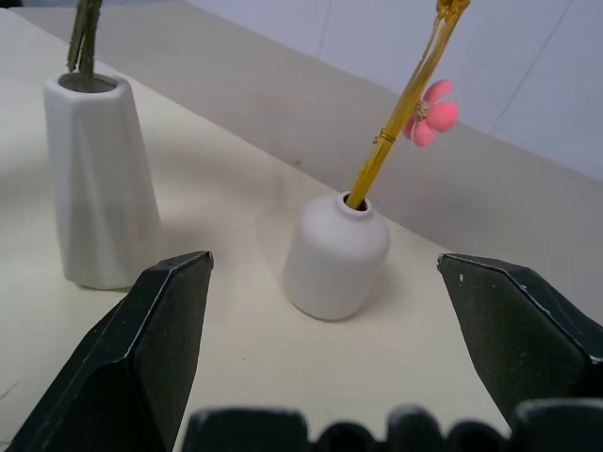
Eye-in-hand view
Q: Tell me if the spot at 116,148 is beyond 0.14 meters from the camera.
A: Yep
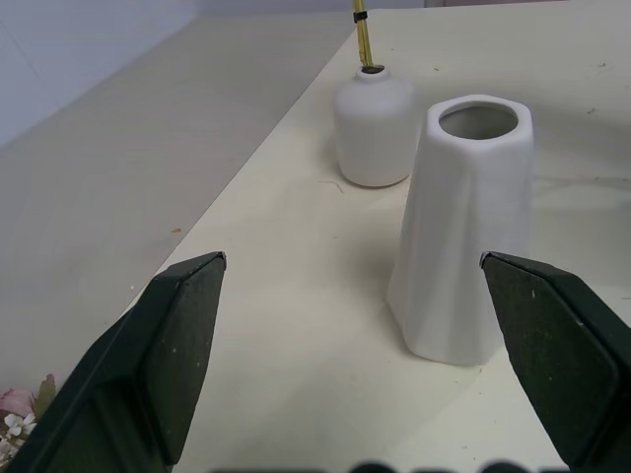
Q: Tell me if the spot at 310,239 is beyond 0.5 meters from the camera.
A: Nope
